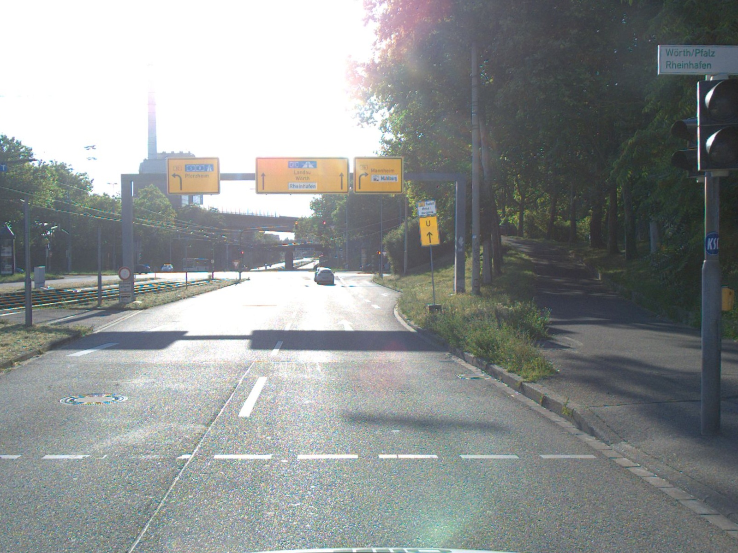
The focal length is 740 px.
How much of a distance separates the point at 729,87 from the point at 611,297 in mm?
17530

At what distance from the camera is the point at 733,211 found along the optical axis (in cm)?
1581

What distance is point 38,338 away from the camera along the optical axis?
16207 mm

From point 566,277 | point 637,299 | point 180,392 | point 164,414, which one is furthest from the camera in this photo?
point 566,277

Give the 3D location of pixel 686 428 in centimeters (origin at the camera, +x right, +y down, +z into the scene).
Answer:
(296, 136, 704)

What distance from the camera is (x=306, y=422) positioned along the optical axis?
25.0 ft

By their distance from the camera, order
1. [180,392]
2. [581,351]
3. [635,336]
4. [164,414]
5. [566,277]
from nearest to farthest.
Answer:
1. [164,414]
2. [180,392]
3. [581,351]
4. [635,336]
5. [566,277]

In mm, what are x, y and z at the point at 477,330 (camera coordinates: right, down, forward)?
(2038, 962, 14009)

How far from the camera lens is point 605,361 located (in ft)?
36.8

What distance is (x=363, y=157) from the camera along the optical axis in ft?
118

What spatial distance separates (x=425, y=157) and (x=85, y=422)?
40.3 metres

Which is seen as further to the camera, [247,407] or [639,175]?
[639,175]

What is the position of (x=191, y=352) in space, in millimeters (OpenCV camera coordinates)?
(-3389, 1392, 14166)

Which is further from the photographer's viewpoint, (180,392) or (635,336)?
(635,336)

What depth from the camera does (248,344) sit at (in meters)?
15.9

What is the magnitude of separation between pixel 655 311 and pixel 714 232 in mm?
5266

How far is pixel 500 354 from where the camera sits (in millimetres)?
12084

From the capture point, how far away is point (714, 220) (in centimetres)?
1614

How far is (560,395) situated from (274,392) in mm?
3534

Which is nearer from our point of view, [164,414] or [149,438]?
[149,438]

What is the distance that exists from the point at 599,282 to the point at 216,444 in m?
33.6

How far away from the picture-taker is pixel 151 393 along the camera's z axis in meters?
9.26

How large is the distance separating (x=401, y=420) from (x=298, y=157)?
28905mm
